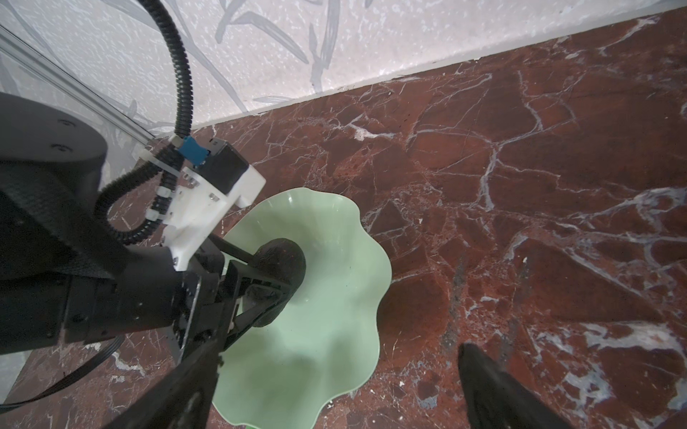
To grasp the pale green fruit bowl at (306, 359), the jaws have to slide left.
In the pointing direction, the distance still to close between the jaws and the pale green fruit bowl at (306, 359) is 11 cm.
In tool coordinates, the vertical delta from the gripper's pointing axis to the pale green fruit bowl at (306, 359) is 16 cm down.
